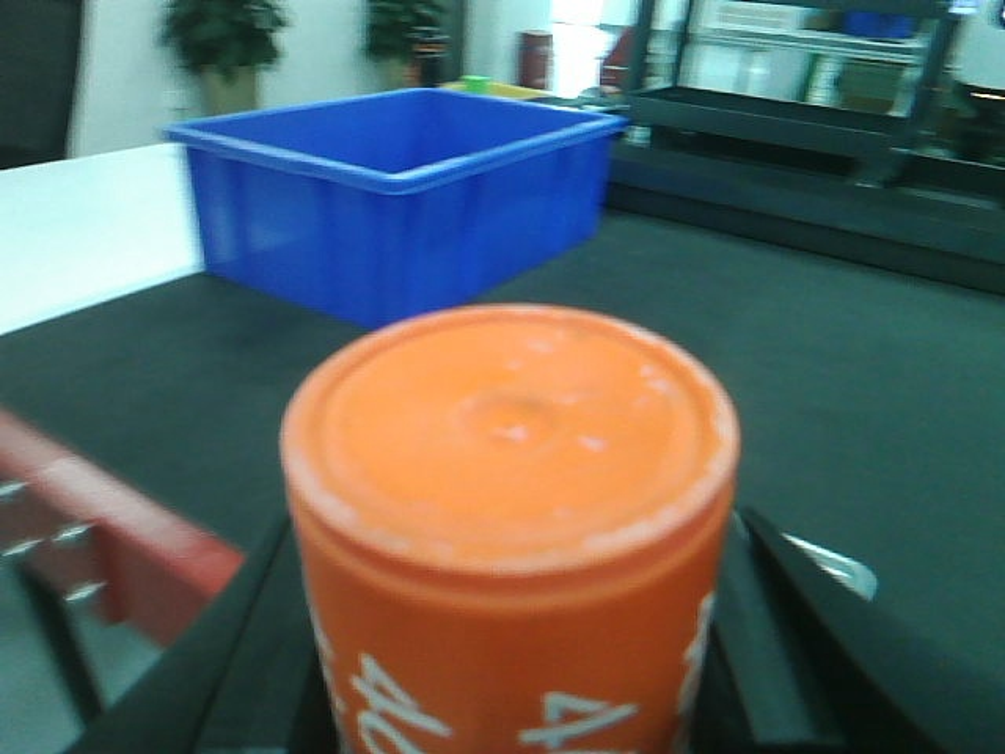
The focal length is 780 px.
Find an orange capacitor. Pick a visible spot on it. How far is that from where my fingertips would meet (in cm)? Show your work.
Where the fingertips would meet: pixel (504, 546), depth ≈ 12.0 cm
Orange capacitor: pixel (511, 519), depth ≈ 7.2 cm
Forward = object depth - fingertip depth = 7.2 - 12.0 = -4.8 cm
Right of the fingertips ≈ 0.1 cm
Down from the fingertips ≈ -1.4 cm
Distance = √(forward² + right² + down²) = √((-4.8)² + 0.1² + (-1.4)²) = 5.0 cm
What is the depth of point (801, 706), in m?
0.095
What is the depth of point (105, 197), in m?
1.020
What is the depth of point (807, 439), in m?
0.679
